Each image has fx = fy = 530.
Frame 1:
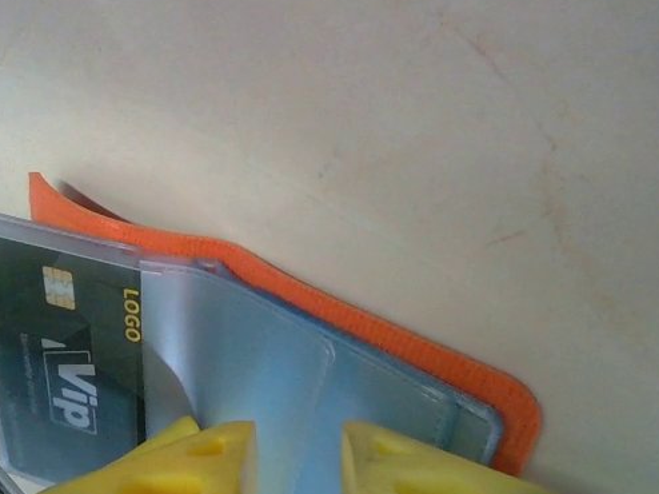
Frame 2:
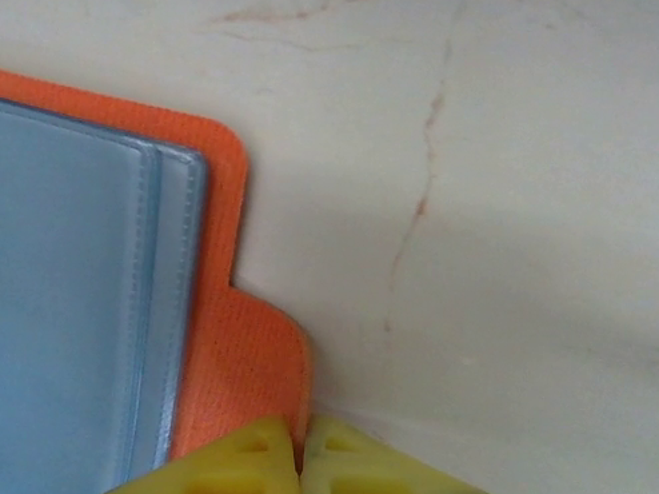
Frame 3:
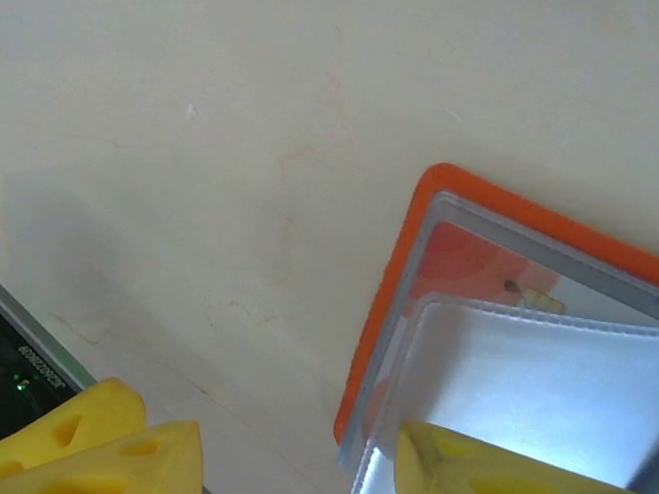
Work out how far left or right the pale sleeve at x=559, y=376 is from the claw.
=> right by 0.057 m
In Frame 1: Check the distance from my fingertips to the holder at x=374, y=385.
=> roughly 0.018 m
